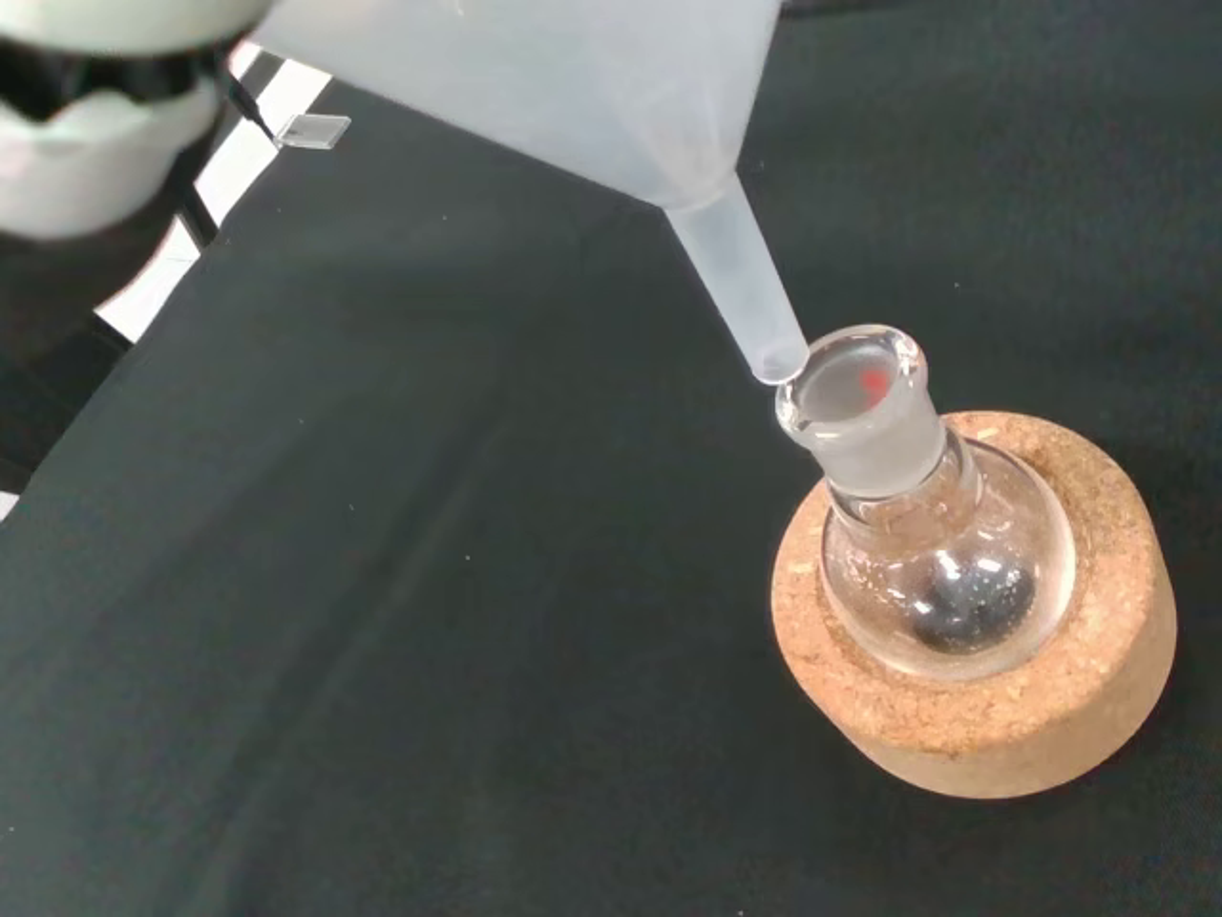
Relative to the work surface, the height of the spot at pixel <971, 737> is 1.3 inches.
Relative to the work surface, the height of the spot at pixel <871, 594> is 1.7 inches.
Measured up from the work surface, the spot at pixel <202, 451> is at 0.0 inches.
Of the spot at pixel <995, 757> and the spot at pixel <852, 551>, the spot at pixel <852, 551> is higher.
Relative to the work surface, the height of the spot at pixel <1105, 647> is 1.3 inches.
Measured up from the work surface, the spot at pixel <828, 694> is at 1.3 inches.
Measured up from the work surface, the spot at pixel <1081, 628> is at 1.3 inches.
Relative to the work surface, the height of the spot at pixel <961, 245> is 0.0 inches.
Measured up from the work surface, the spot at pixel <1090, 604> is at 1.3 inches.
